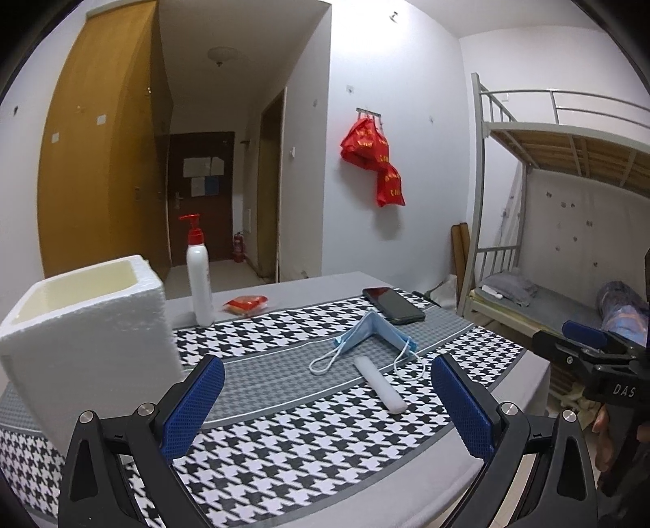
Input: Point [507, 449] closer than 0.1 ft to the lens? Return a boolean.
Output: False
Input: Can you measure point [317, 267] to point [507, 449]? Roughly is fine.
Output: About 5 ft, straight-line.
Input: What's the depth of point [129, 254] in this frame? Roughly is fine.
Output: About 4 ft.
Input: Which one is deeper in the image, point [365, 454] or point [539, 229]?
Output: Point [539, 229] is more distant.
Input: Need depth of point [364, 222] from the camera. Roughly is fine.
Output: 5 ft or so.
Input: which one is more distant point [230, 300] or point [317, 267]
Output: Point [317, 267] is farther.
